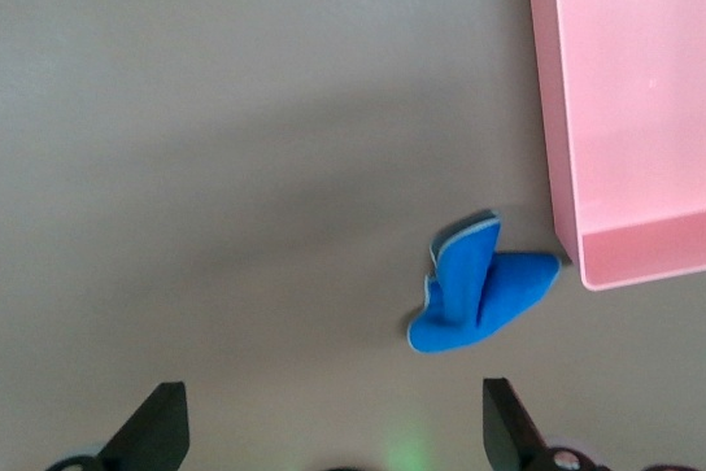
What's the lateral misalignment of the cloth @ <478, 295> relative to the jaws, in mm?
right: 122

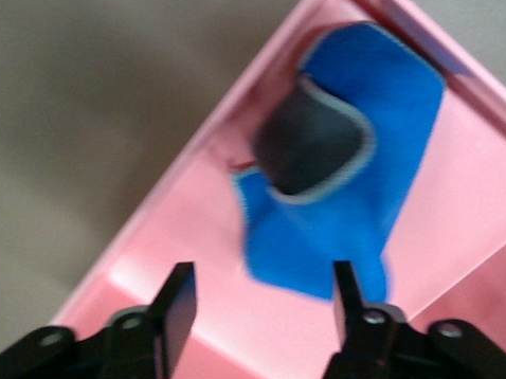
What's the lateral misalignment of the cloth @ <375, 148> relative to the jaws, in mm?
right: 58

